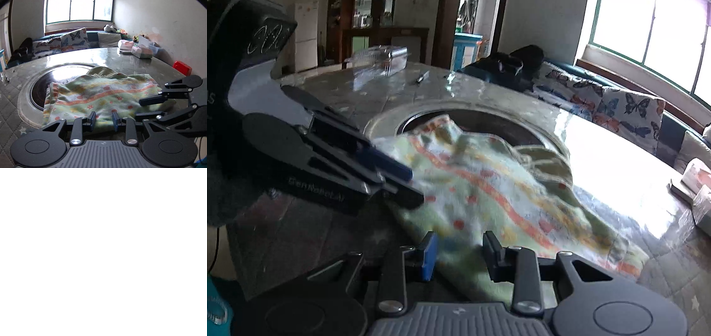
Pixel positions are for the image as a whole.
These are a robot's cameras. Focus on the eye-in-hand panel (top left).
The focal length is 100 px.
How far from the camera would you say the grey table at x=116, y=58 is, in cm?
Roughly 47.6 cm.

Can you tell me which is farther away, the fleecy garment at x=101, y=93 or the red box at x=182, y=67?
The red box.

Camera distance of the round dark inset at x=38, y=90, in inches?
Roughly 9.4 in.

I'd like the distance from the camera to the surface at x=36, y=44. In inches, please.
Roughly 51.2 in.

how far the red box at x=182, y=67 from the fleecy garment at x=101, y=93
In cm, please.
Roughly 148.9 cm.

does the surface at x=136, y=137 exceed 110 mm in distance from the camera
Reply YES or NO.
NO.

